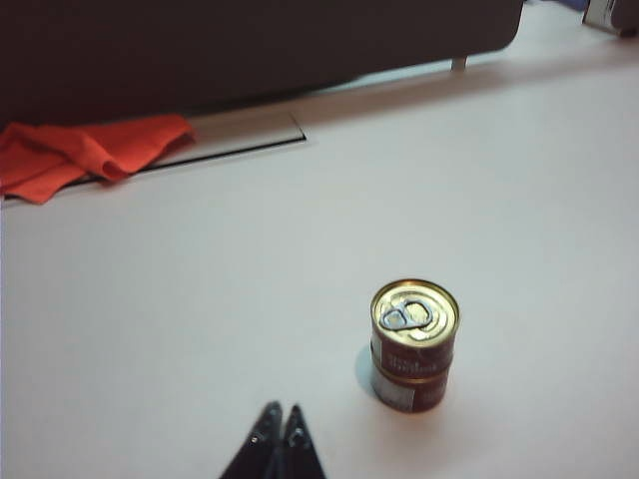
Does the can near <413, 311> fit in 3 cm of space side to side?
=> No
What would the can near <413, 311> measure tip to tip?
=> About 8.6 cm
